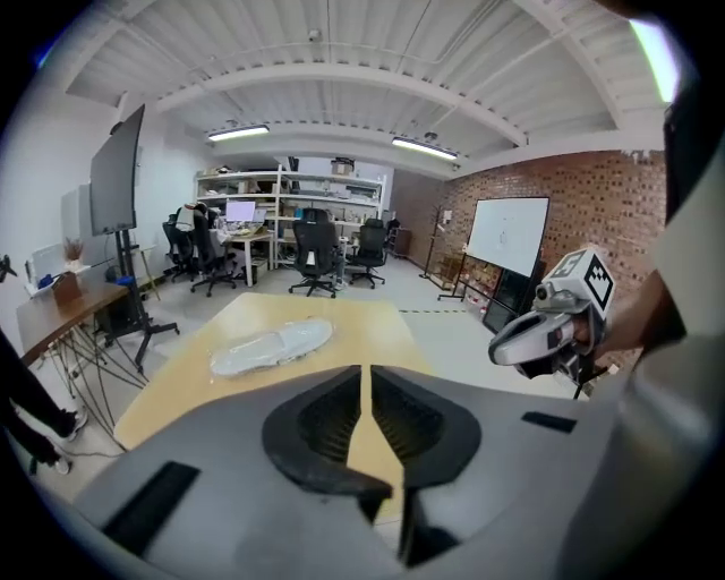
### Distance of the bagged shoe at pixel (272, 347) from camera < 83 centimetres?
yes

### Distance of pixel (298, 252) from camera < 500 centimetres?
yes

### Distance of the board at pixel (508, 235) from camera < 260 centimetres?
yes

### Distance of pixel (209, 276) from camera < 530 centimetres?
yes

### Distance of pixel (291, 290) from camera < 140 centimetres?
no

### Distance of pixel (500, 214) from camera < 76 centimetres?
no

